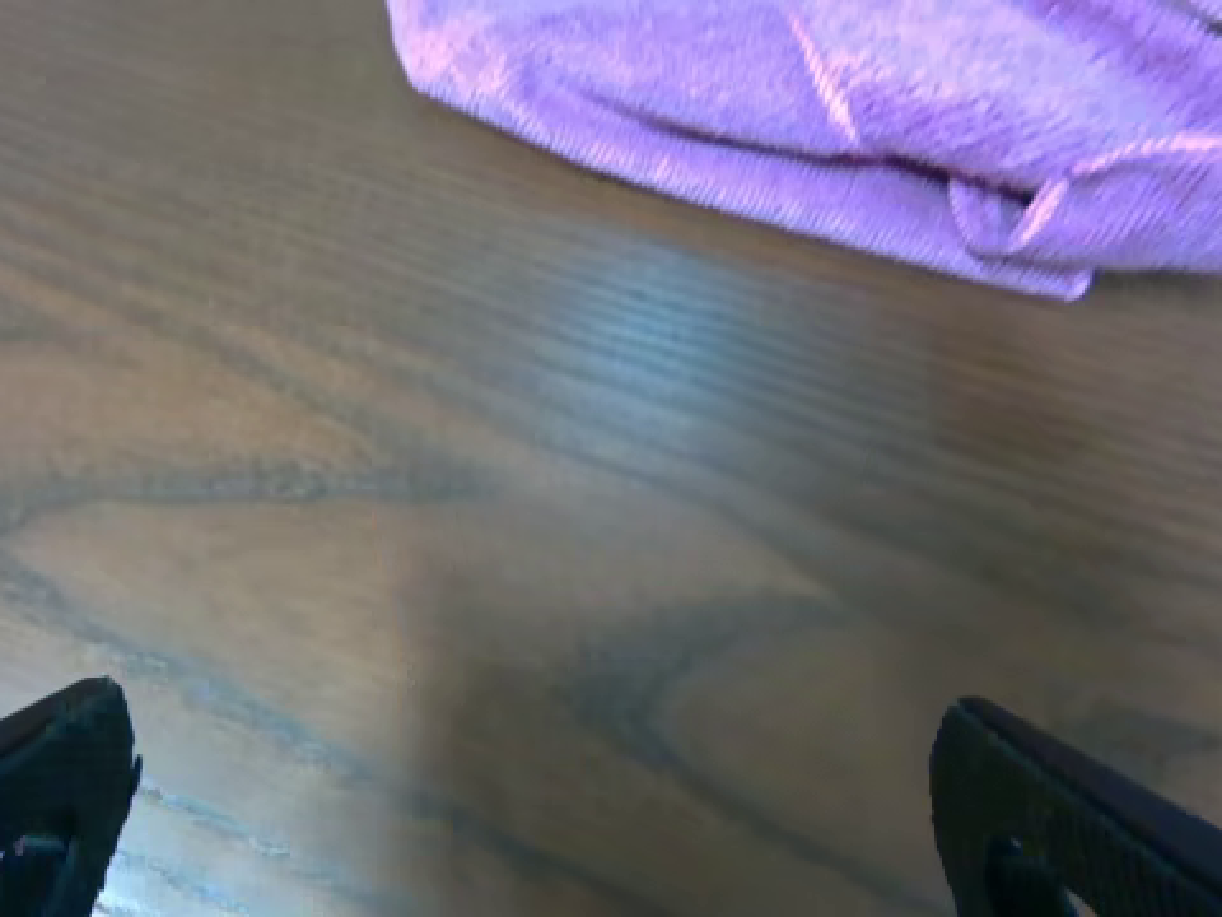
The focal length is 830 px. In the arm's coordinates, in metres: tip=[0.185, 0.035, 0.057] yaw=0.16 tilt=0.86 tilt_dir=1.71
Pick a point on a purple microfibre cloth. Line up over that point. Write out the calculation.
Purple microfibre cloth: pixel (1011, 141)
Spot straight below the gripper: (520, 789)
Gap right in the picture ≈ 0.106 m
Gap up in the picture ≈ 0.130 m
Picture right, in the arm's axes = (cos(yaw), sin(yaw)) = (cos(0.16), sin(0.16)) = (0.987, 0.159)
Picture up, in the arm's axes = (-sin(yaw), cos(yaw)) = (-0.159, 0.987)
Move = gap right × picture right + gap up × picture up = 0.106 × (0.987, 0.159) + 0.130 × (-0.159, 0.987) = (0.084, 0.145) m
Target = tip + move = (0.185, 0.035) + (0.084, 0.145) = (0.269, 0.180) m
Distance to move = √(0.084² + 0.145²) = 0.168 m
Lined up before moving (within 0.02 m)? 0.168 ≥ 0.02, so no
